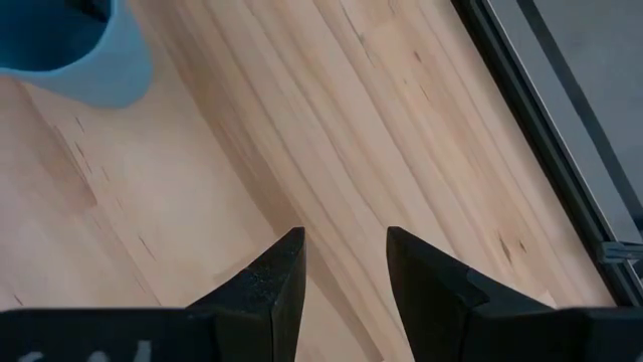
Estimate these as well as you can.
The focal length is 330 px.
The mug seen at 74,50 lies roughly 0.302 metres from the fingertips.
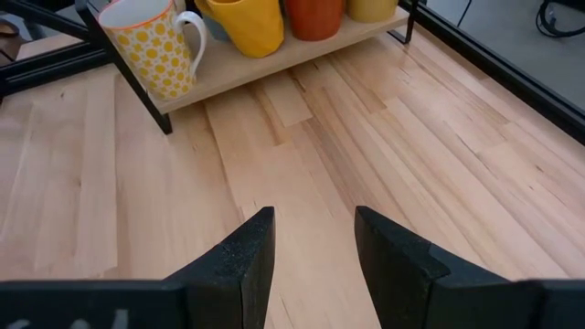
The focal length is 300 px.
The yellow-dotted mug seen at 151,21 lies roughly 0.303 metres from the fingertips.
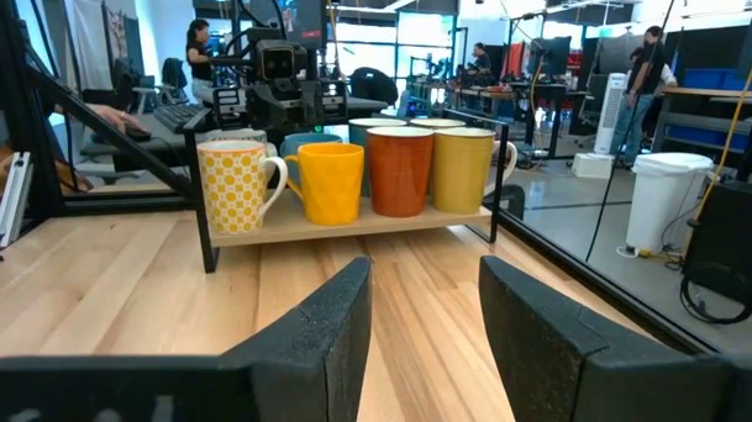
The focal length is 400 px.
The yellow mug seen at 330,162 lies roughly 0.409 metres from the fingertips.
